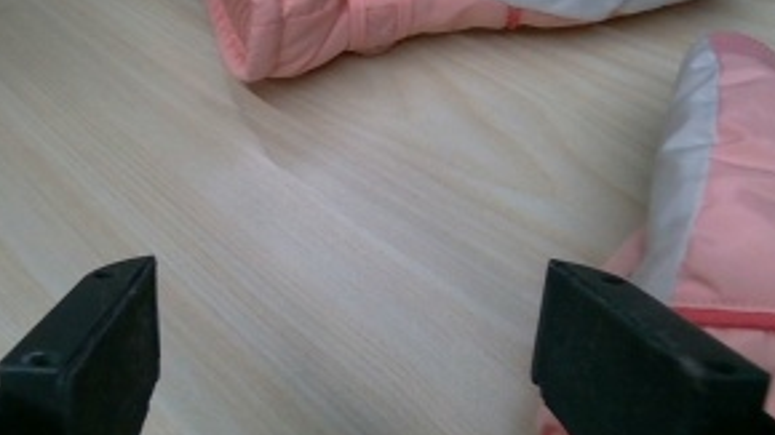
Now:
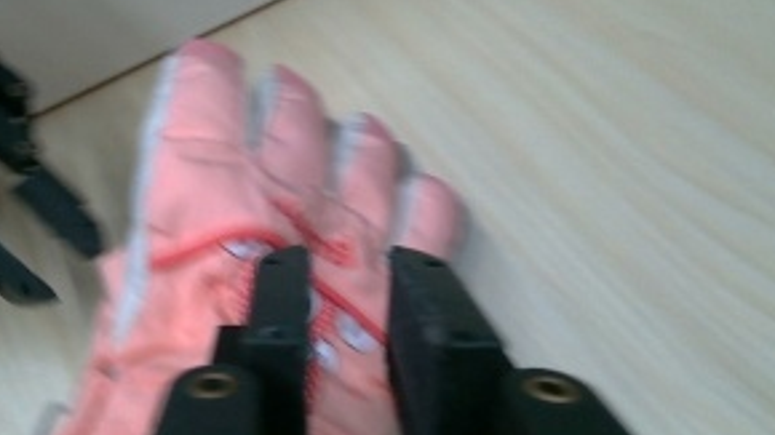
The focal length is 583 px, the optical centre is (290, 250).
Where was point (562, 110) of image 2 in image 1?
out of view
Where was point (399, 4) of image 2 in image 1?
out of view
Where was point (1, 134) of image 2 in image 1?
moved
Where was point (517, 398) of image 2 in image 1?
on the gripper
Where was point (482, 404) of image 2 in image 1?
on the gripper
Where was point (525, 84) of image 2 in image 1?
out of view
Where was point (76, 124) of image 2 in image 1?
out of view
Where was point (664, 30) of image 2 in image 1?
out of view
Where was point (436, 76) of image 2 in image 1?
out of view
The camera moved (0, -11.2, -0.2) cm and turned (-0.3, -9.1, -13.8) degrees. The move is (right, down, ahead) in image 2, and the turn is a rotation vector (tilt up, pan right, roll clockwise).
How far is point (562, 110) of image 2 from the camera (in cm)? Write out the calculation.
Same point in image 1: out of view, so can't triangulate
Depth by eye ≈ 26.9 cm
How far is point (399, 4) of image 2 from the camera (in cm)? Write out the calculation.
Same point in image 1: out of view, so can't triangulate
Depth by eye ≈ 32.1 cm
